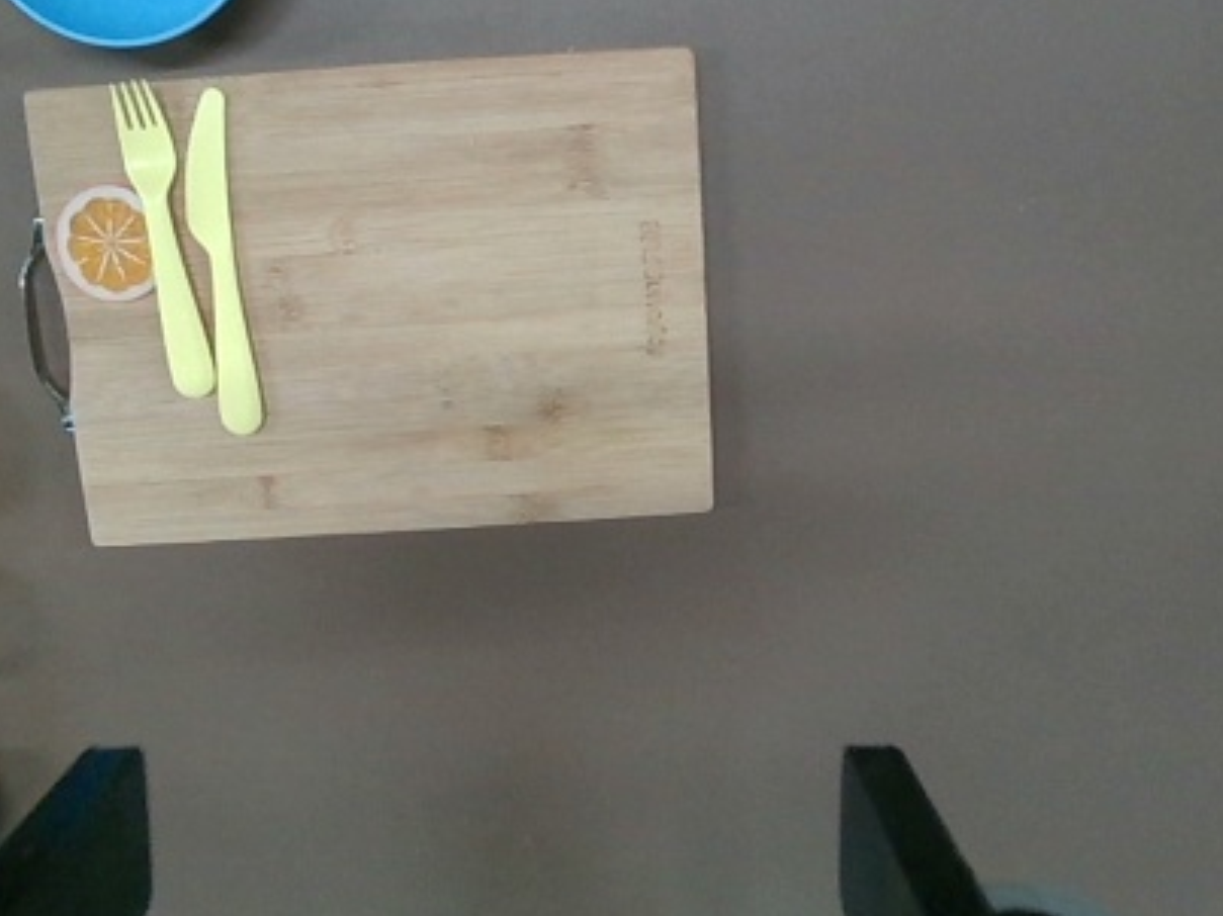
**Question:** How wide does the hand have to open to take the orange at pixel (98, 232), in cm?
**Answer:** 4.6 cm wide.

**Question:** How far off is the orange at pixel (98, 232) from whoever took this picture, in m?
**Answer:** The orange at pixel (98, 232) sits about 0.582 m away.

